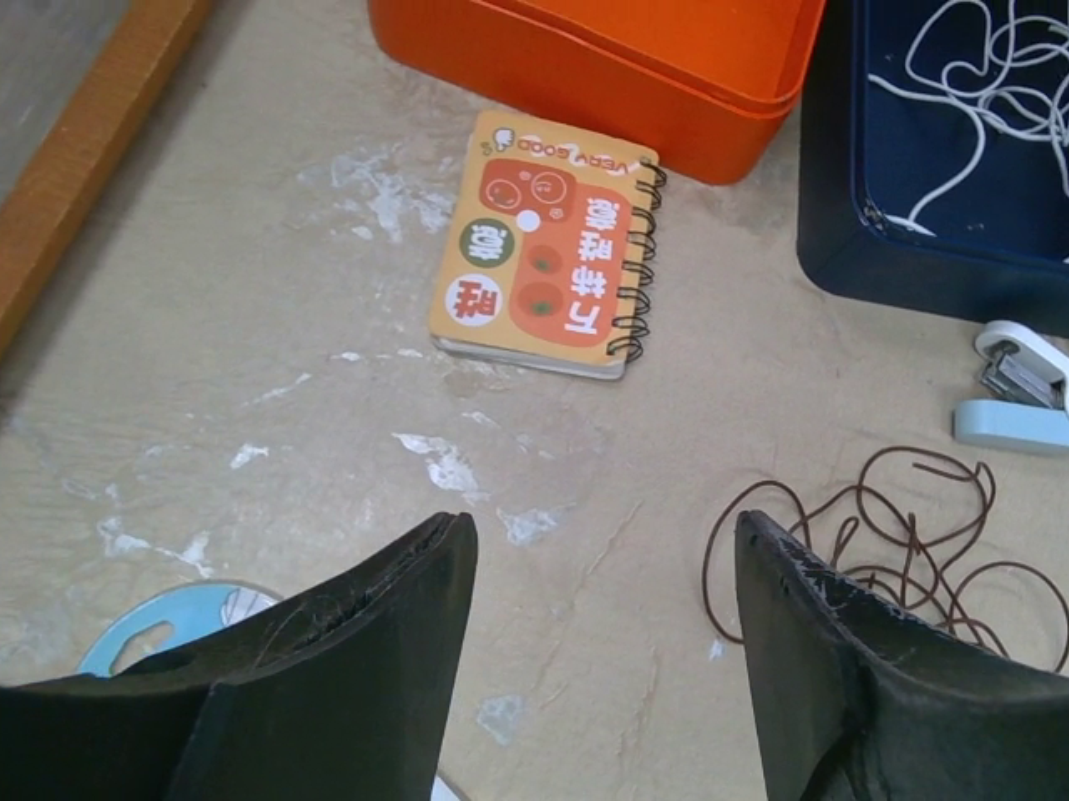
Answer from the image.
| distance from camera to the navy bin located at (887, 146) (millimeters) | 353 |
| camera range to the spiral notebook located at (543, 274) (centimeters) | 29.1 |
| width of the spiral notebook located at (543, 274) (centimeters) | 8.2 |
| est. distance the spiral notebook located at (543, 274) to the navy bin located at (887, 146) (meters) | 0.189 |
